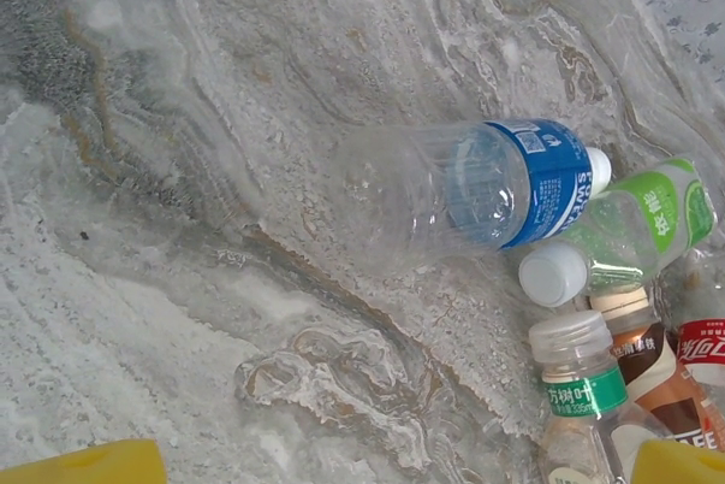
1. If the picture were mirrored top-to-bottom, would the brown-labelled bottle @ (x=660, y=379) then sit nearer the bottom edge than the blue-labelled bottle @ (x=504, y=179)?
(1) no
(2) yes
(1) no
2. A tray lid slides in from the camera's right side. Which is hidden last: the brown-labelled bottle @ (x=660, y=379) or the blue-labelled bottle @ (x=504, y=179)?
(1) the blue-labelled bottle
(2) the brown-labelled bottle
(1) the blue-labelled bottle
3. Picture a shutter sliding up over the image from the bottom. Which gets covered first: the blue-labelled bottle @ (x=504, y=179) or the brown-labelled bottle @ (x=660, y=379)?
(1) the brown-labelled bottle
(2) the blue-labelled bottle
(1) the brown-labelled bottle
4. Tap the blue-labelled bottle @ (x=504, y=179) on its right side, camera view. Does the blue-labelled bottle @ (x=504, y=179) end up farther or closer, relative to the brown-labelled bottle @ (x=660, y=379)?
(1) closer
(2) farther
(2) farther
